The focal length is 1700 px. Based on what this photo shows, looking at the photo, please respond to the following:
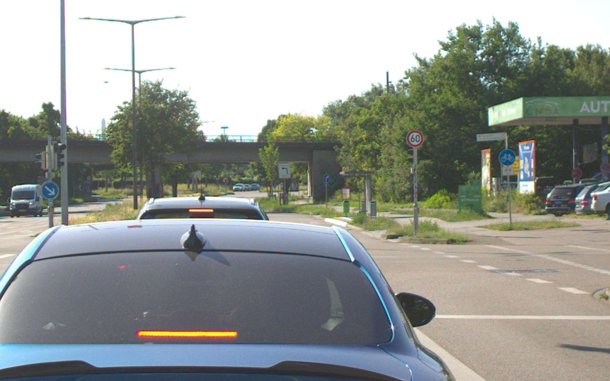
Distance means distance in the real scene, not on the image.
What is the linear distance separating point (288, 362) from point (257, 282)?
40 cm

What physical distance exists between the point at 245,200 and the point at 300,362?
11459 mm

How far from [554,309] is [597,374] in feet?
26.0

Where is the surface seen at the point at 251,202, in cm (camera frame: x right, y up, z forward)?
(-50, -11, 1595)

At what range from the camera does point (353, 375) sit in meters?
4.79

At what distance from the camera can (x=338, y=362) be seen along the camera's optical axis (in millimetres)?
4921

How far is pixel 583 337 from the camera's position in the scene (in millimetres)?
18727

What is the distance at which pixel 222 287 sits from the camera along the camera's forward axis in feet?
16.4

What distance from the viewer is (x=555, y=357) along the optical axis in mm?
16298

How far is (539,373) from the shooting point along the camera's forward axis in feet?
48.7

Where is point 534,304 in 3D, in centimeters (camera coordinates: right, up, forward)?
(317, -157, 2355)

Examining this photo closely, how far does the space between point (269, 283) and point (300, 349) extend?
0.40m

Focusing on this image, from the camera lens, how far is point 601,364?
15753 millimetres

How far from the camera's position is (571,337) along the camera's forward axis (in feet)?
61.2

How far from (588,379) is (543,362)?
4.33ft

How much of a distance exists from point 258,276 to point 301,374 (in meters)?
0.39

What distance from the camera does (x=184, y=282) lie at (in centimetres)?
476

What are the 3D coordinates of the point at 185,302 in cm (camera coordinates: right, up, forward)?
(-34, -32, 485)

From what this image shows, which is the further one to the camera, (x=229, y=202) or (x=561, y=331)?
(x=561, y=331)
